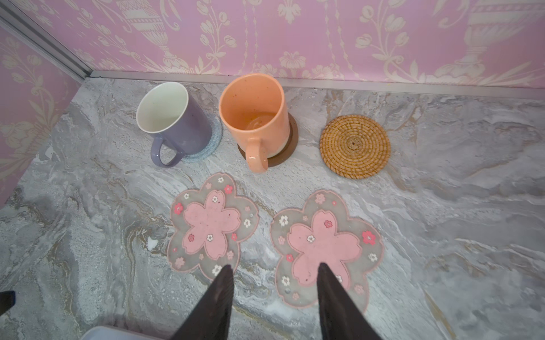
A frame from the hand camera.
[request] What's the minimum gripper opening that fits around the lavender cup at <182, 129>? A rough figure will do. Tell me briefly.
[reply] Looks like 8 cm.
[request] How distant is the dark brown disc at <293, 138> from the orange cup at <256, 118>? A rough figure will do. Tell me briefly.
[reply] Looks like 7 cm.
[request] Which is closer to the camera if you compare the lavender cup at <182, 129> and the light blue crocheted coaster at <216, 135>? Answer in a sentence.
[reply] The lavender cup is the nearer one.
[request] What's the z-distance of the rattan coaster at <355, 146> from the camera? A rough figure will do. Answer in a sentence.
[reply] I'd say 31 cm.
